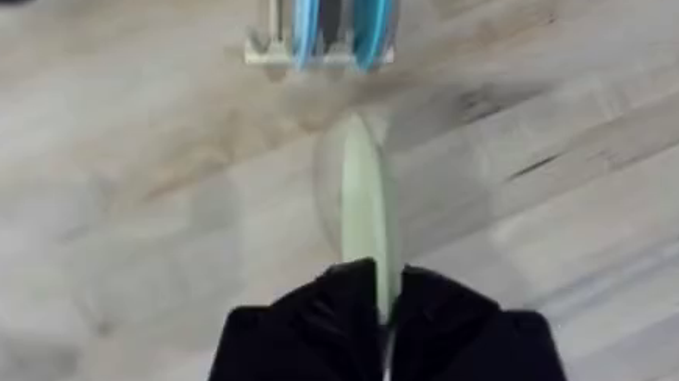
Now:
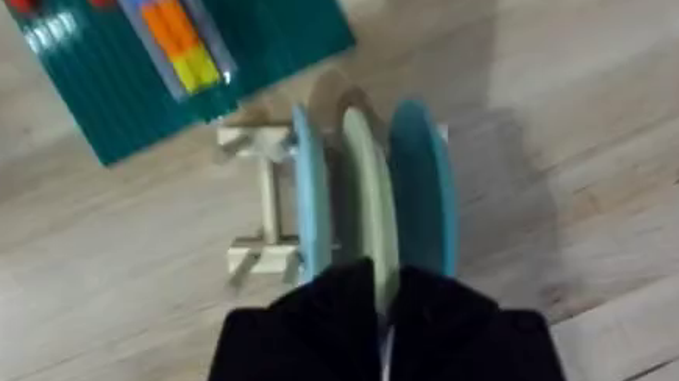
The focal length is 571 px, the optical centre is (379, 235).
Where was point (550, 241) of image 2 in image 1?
[465, 60]
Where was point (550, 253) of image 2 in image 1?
[465, 69]
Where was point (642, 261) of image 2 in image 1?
[530, 78]
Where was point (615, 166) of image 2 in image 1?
[507, 9]
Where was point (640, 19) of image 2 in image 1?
out of view
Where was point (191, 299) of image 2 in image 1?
[214, 89]
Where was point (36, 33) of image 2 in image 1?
out of view
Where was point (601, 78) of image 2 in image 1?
out of view
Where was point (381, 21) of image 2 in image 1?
out of view
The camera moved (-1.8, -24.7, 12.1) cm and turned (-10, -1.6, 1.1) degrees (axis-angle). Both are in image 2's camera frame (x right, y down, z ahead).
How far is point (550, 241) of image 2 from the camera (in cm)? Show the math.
In image 1: (465, 60)
Lens distortion: small
Without the rotation = (465, 60) rotated by (10, 1.6, -1.1) degrees = (484, -60)
Disparity in y = -60 - 241 = -301 px
Pixels from centre = -60 - 235 = -295 px
Depth = (focal length × move down - pixels from centre × move ahead) / disparity = (571 × (-24.7) - (-295) × 12.1) / (-301) = (-14103.7 - (-3569.5)) / (-301) = -10534.2 / (-301) = 35.0 cm
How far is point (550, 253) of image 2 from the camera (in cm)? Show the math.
In image 1: (465, 69)
Lens distortion: small
Without the rotation = (465, 69) rotated by (10, 1.6, -1.1) degrees = (484, -49)
Disparity in y = -49 - 253 = -302 px
Pixels from centre = -49 - 235 = -284 px
Depth = (focal length × move down - pixels from centre × move ahead) / disparity = (571 × (-24.7) - (-284) × 12.1) / (-302) = (-14103.7 - (-3436.4)) / (-302) = -10667.3 / (-302) = 35.3 cm
